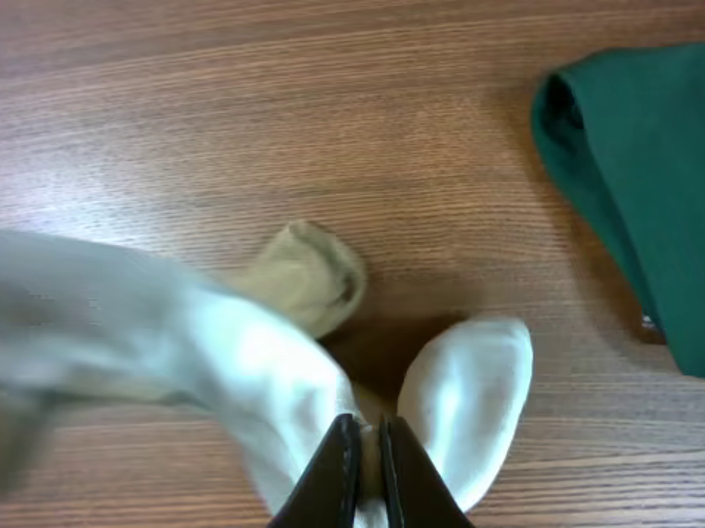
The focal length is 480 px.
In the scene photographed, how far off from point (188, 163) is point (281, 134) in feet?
0.20

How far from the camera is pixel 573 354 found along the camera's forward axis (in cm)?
27.2

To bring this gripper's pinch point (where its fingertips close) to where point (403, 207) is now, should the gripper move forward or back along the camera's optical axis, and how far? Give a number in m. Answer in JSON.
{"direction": "forward", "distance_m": 0.192}

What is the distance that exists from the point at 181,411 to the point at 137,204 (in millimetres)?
133

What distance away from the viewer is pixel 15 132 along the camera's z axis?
12.66 inches

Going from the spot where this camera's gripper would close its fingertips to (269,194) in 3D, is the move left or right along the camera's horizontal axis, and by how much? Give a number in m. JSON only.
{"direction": "left", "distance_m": 0.056}

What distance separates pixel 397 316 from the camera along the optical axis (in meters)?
0.29

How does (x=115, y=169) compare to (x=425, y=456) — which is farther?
(x=115, y=169)

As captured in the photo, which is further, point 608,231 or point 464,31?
point 464,31

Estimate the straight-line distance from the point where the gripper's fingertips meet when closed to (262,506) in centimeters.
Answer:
23.7

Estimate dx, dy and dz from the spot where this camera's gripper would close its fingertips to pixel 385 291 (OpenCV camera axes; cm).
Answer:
(1.5, -1.8, 19.3)

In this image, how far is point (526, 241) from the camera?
277 millimetres

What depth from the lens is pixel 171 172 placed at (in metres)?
0.31

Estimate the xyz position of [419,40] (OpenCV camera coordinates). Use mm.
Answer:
(41, -137, 289)

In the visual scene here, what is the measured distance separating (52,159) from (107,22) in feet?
0.32

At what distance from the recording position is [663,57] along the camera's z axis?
0.23 meters

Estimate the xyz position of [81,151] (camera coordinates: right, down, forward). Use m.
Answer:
(-0.174, -0.073, 0.315)

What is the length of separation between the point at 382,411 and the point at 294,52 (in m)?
0.23

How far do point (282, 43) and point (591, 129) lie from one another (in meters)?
0.19

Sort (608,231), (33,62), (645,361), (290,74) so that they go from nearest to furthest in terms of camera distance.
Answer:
(608,231)
(645,361)
(290,74)
(33,62)

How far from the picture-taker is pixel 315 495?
6.2 cm

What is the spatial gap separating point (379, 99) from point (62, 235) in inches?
8.66

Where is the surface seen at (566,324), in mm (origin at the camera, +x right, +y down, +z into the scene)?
(126, 36, 273)

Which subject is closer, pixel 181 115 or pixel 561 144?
pixel 561 144

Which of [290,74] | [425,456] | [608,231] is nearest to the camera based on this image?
[425,456]

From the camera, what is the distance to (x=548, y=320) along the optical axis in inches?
10.80

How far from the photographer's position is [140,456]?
30.5 cm
